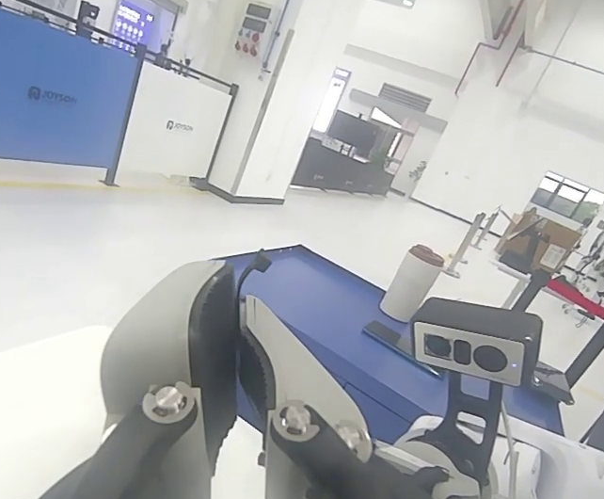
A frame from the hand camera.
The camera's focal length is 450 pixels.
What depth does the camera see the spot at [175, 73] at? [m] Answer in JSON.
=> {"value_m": 3.927}
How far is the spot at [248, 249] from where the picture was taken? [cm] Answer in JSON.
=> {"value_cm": 360.6}
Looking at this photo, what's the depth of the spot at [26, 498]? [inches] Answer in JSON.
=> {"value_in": 15.4}
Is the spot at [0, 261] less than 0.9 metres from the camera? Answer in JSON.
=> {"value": false}
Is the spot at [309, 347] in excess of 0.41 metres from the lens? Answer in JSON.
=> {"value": true}
